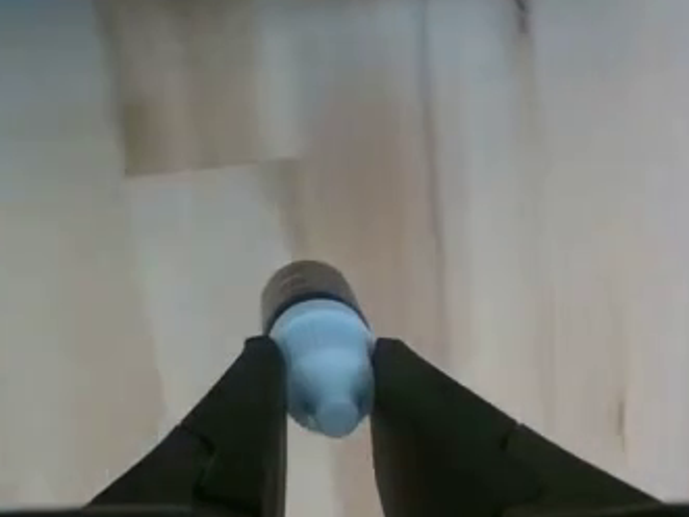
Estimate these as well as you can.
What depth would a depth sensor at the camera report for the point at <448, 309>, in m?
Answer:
0.190 meters
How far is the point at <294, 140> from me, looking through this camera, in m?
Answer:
0.169 meters
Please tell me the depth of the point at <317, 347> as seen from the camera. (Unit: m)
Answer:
0.106 meters
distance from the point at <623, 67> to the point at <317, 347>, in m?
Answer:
0.123 meters
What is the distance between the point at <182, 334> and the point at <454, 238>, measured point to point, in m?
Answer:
0.077 meters
